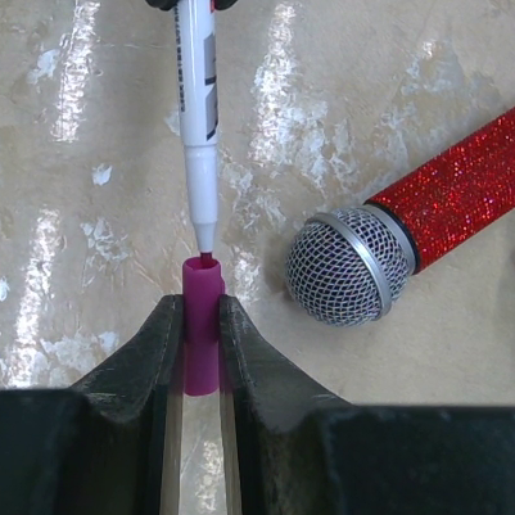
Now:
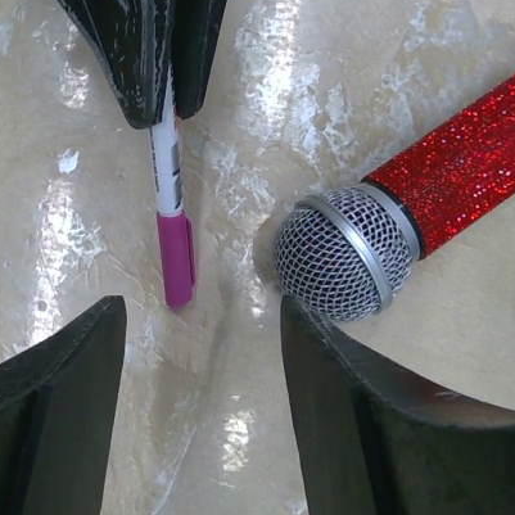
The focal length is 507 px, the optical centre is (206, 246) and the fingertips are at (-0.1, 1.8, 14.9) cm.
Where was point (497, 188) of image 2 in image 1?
[482, 213]
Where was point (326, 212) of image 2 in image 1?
[336, 226]
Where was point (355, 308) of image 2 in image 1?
[359, 312]
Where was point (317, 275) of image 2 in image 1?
[328, 280]
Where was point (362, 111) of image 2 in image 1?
[364, 144]
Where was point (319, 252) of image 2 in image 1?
[329, 260]
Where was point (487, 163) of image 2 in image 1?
[473, 191]
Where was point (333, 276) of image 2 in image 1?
[341, 282]
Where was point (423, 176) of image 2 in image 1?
[419, 200]
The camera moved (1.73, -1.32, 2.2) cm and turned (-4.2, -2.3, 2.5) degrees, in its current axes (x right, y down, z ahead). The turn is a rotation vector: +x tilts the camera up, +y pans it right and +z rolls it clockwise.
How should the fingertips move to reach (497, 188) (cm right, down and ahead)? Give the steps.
Same point in image 1: (482, 213)
Lens distortion: small
With the camera's turn undone = (482, 213) rotated by (4.2, 2.3, -2.5) degrees = (509, 161)
Shift in y = 161 - 188 = -27 px
Pixels from centre = 161 - 246 = -85 px
Depth = (focal length × move down - pixels from centre × move ahead) / shift = (507 × (-1.32) - (-85) × 2.2) / (-27) = (-669.24 - (-187)) / (-27) = -482.24 / (-27) = 17.9 cm
Right of the camera = (x - centre x) × depth / focal length = (497 - 206) × 17.9 / 507 = 10.3 cm
Down from the camera = (y - centre y) × depth / focal length = (188 - 246) × 17.9 / 507 = -2.0 cm
From the fingertips = (right, down, depth) - fingertips = (10.3, -2.0, 17.9) - (-0.1, 1.8, 14.9) = (10.4, -3.8, 3.0) cm
Would the fingertips close on that exact spot? no
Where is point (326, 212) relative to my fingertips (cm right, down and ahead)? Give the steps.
Same point in image 1: (336, 226)
Lens distortion: small
With the camera's turn undone = (336, 226) rotated by (4.2, 2.3, -2.5) degrees = (357, 182)
Shift in x = 357 - 326 = 31 px
Pixels from centre = 357 - 206 = 151 px
Depth = (focal length × move right - pixels from centre × move ahead) / shift = (507 × 1.73 - 151 × 2.2) / 31 = (877.11 - 332.2) / 31 = 544.91 / 31 = 17.6 cm
Right of the camera = (x - centre x) × depth / focal length = (326 - 206) × 17.6 / 507 = 4.2 cm
Down from the camera = (y - centre y) × depth / focal length = (212 - 246) × 17.6 / 507 = -1.2 cm
From the fingertips = (right, down, depth) - fingertips = (4.2, -1.2, 17.6) - (-0.1, 1.8, 14.9) = (4.3, -3.0, 2.7) cm
Would the fingertips close on that exact spot? no
